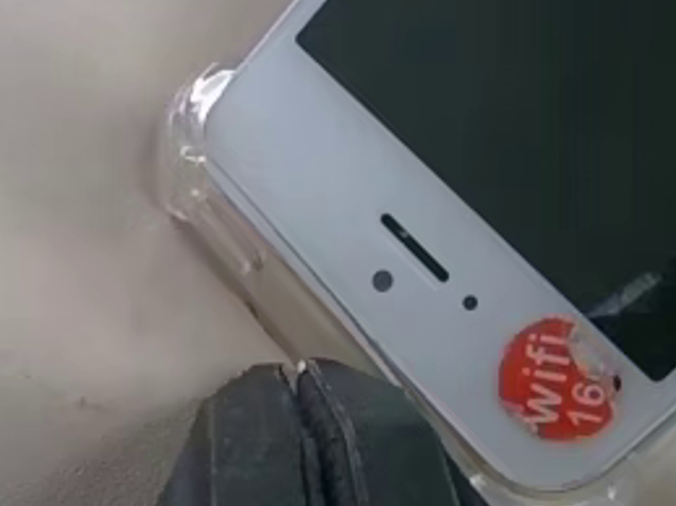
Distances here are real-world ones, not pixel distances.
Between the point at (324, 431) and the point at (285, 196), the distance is 1.3 inches.
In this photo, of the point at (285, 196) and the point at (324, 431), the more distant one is the point at (285, 196).
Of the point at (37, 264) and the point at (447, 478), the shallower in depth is the point at (447, 478).
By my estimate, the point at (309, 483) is 3.0 inches from the camera.
